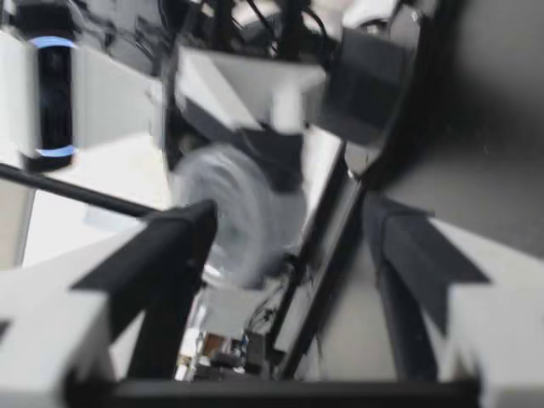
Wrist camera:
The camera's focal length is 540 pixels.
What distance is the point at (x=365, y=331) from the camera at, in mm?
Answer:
531 millimetres
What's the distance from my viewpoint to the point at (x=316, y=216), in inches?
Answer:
33.8 inches
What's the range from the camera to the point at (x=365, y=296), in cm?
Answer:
56.3 centimetres
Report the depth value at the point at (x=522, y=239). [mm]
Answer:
321 millimetres
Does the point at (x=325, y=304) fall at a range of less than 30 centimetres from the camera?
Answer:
no
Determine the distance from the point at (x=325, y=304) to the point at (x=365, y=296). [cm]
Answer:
16.5 centimetres
